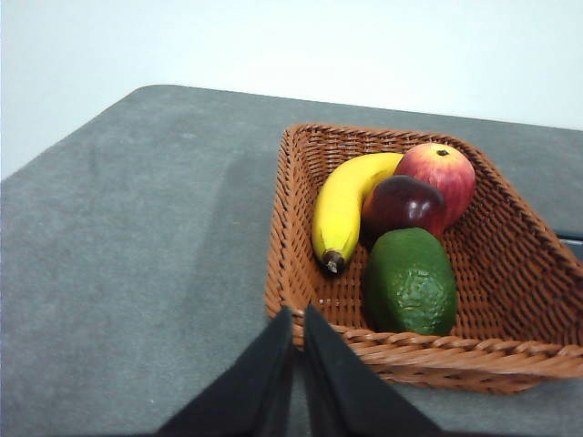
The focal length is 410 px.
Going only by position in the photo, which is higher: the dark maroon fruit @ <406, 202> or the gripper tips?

The dark maroon fruit @ <406, 202> is higher in the photo.

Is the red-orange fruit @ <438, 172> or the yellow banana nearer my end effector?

Closer one's the yellow banana.

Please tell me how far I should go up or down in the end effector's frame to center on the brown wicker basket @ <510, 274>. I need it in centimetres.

The gripper should go 7.0 cm down.

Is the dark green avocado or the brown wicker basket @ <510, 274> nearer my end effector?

Closer one's the dark green avocado.

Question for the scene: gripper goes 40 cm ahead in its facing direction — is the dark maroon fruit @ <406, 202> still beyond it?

no

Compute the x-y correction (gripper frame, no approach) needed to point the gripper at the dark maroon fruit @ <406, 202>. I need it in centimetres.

Move 7.8 cm right and 2.3 cm down.

